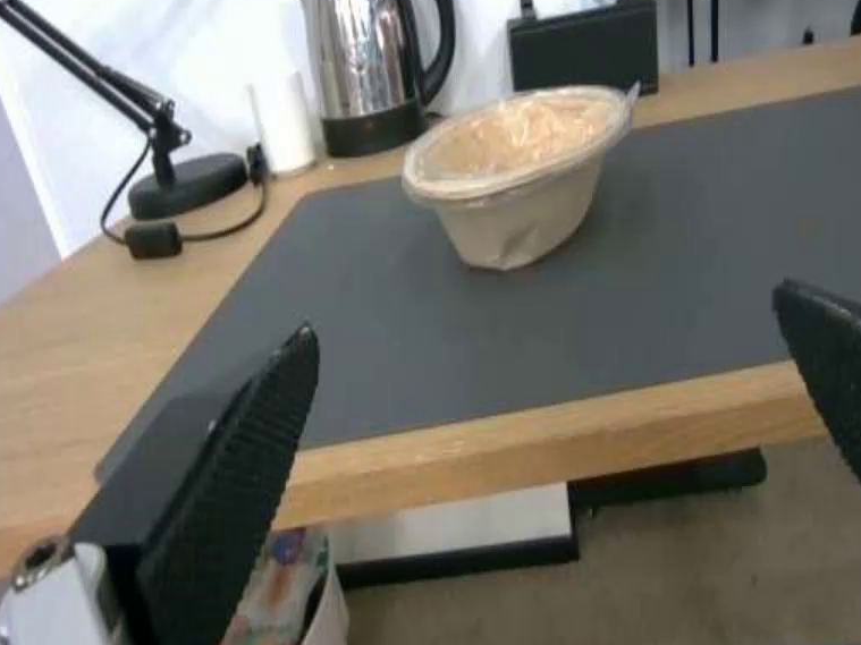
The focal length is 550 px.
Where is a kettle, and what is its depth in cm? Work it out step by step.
Pixel: (373, 84)
Edge pixels: (308, 38), (454, 20)
Span in the image = √((454 - 308)² + (38 - 20)²) = 147 px
True span ≈ 20.0 cm
Distance = focal length × true span / span in the image = 550 × 20.0 / 147 = 74.8 cm
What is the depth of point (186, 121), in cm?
89.9
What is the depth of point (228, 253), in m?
0.517
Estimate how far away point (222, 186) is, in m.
0.701
